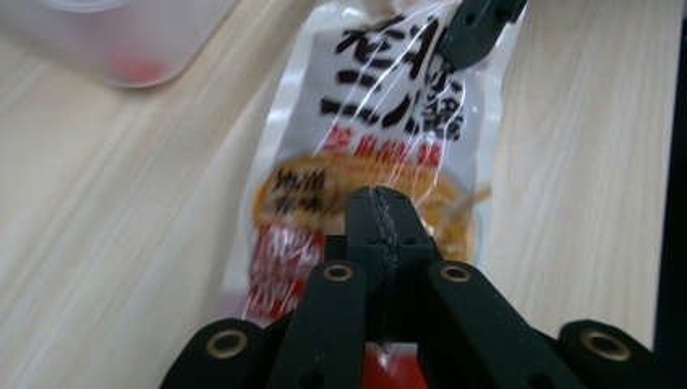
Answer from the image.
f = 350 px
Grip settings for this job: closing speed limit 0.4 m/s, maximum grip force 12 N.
Need the closer of the point at (396, 109) and the point at (237, 20) to the camera. Answer in a sentence.
Answer:
Pretty sure it's the point at (396, 109).
the point at (407, 329) or the point at (20, 112) nearer to camera
Answer in a sentence.
Answer:
The point at (407, 329) is in front.
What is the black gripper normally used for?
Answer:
It is used to grasp and move objects.
Any idea how far the pouch located at (389, 106) is from the tub located at (122, 39), in inches? Answer in a sentence.
Answer:
I get 3.4 inches.
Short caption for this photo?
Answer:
Gripper over a food packet on a table
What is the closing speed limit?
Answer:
0.4 m/s
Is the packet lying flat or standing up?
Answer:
Lying flat
need distance the point at (449, 177) to the point at (237, 20)
Measure in inches. Tell me briefly.
Answer:
Somewhere around 4.6 inches.
